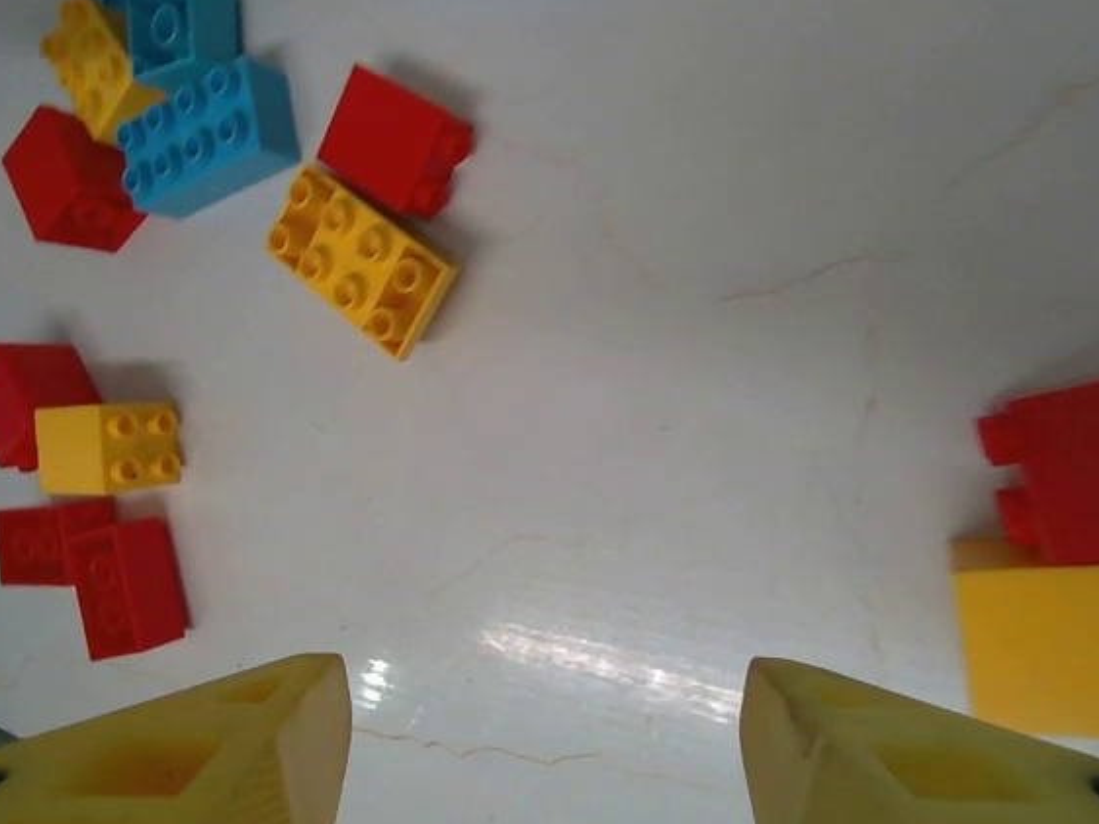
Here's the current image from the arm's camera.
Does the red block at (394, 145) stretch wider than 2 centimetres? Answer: Yes.
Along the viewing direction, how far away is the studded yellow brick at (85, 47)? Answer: About 27.4 centimetres.
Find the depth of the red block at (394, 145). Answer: About 22.3 centimetres.
